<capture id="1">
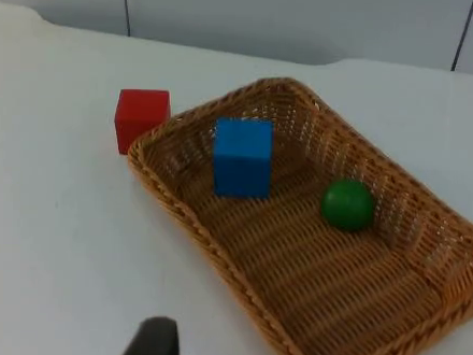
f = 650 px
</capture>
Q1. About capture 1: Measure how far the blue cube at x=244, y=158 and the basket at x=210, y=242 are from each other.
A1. 9.4 cm.

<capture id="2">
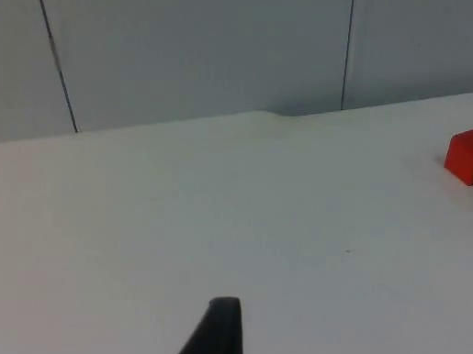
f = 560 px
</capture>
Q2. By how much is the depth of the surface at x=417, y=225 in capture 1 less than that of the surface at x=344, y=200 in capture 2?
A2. 14.0 cm.

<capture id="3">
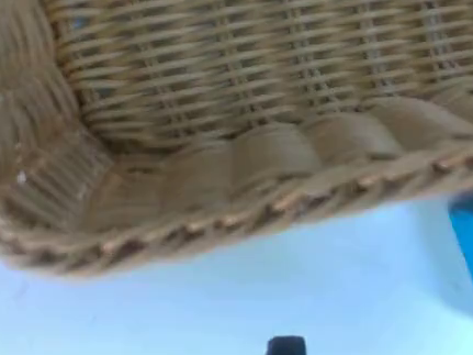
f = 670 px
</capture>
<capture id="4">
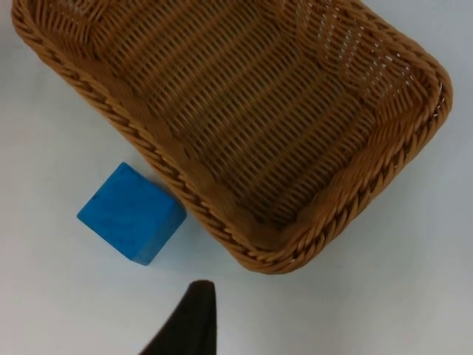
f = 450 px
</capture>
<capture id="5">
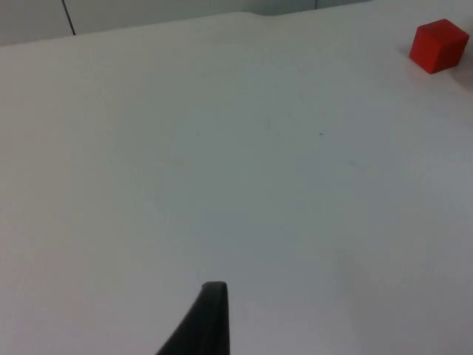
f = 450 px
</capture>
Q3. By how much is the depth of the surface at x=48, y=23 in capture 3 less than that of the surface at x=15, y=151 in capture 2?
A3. 53.0 cm.

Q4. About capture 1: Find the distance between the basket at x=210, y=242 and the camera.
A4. 49.6 cm.

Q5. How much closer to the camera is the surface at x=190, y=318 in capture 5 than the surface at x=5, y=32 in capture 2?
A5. 59.6 cm.

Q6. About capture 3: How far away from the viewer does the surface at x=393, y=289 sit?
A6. 25.6 cm.

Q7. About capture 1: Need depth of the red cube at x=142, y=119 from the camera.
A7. 62.1 cm.

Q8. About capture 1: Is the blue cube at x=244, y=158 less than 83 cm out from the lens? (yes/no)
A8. Yes.

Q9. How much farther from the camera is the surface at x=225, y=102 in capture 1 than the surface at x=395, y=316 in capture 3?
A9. 36.0 cm.

